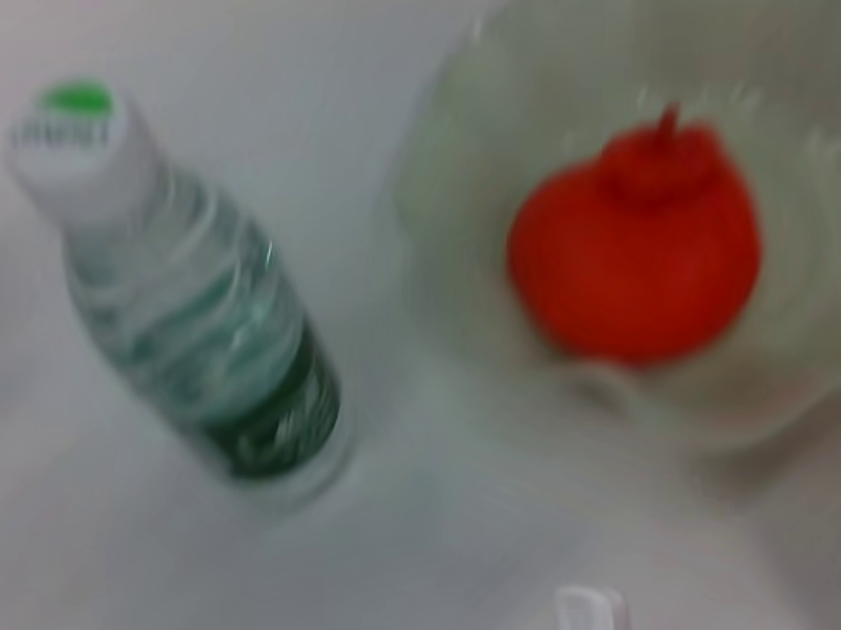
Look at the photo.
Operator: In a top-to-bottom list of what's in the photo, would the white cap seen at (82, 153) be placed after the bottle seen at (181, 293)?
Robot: no
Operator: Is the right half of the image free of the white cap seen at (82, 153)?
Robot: yes
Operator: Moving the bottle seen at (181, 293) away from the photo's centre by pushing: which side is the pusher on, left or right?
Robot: right
